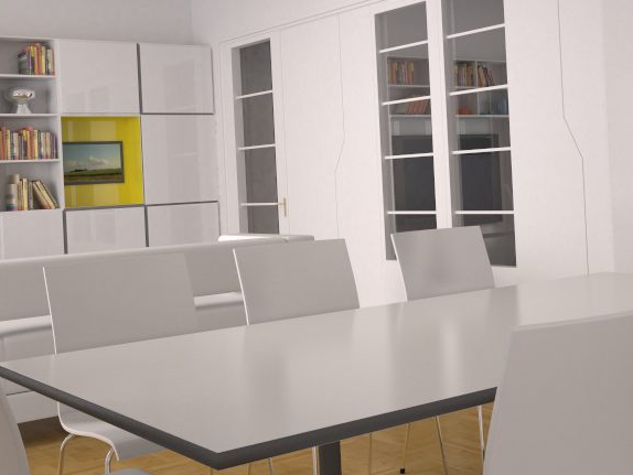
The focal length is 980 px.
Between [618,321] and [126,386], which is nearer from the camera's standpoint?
[618,321]

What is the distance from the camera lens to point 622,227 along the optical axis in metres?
5.24

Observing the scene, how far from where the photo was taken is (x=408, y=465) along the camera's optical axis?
394 cm

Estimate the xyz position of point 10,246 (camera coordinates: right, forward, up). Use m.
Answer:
(-2.52, 8.35, -0.06)

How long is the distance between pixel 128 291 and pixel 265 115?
6.39 meters

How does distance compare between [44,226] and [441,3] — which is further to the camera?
[44,226]

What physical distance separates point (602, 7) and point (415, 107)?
1.96 metres

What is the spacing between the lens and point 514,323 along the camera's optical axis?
2736 millimetres

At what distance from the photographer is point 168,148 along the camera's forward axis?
9096 mm

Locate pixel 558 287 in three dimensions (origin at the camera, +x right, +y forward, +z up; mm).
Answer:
(877, 3508, -181)

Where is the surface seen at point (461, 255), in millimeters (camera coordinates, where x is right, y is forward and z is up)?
(601, 4033, -73)

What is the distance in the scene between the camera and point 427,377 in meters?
2.08

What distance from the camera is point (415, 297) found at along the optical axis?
3831 mm

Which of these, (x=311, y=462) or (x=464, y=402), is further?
(x=311, y=462)

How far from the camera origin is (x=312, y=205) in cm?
807

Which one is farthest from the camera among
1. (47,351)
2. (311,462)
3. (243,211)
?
(243,211)

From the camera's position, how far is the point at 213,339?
2.77 m

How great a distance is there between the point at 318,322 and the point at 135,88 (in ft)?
20.8

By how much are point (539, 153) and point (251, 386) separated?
4.18 m

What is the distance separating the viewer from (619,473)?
1601mm

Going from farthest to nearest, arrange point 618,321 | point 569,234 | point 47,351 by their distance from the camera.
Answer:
point 569,234 > point 47,351 > point 618,321

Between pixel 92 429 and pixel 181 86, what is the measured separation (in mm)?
6557

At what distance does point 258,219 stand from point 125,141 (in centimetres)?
144
